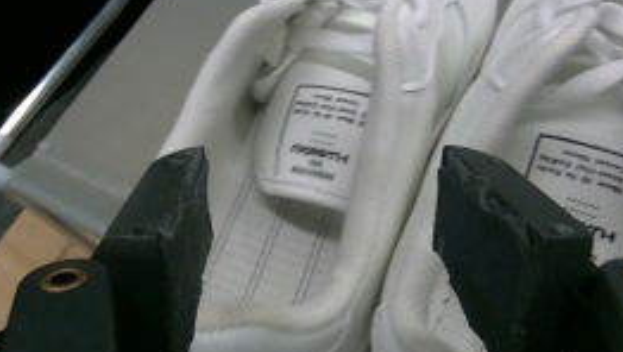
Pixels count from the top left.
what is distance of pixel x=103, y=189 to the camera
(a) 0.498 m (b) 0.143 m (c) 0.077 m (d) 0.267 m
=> (d)
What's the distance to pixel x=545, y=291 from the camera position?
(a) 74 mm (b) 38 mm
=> (a)
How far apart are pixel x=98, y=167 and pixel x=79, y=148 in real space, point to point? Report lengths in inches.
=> 0.8 in.
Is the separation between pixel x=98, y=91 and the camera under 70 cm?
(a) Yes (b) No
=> (a)
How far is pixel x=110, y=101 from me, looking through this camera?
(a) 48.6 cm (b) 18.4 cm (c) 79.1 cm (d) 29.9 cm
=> (d)
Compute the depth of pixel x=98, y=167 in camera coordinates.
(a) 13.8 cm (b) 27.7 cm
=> (b)
